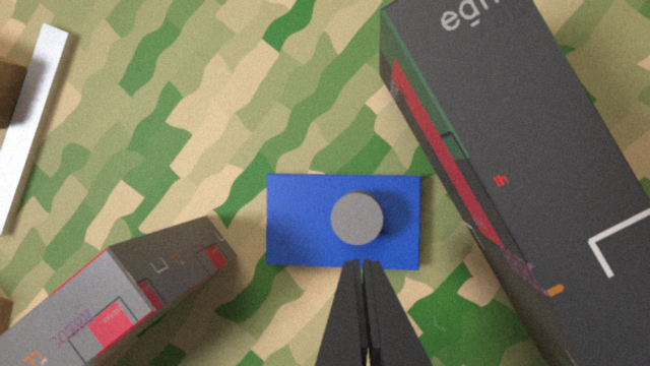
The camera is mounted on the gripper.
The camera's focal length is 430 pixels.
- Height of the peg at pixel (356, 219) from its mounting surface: 1.8cm
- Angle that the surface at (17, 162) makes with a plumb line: 89°
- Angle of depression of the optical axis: 82°
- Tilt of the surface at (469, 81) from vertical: 90°
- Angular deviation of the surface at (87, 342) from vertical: 90°
